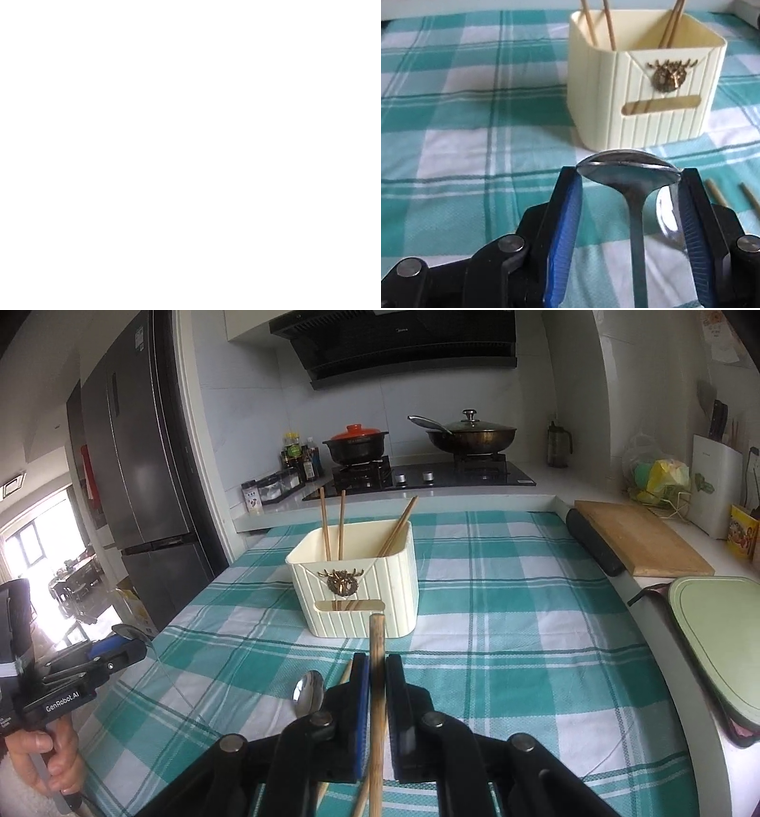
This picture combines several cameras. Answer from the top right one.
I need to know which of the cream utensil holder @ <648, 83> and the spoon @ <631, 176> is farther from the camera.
cream utensil holder
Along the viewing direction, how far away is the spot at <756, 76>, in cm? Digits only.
54.4
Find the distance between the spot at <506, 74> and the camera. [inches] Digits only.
20.6
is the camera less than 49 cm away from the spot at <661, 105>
Yes
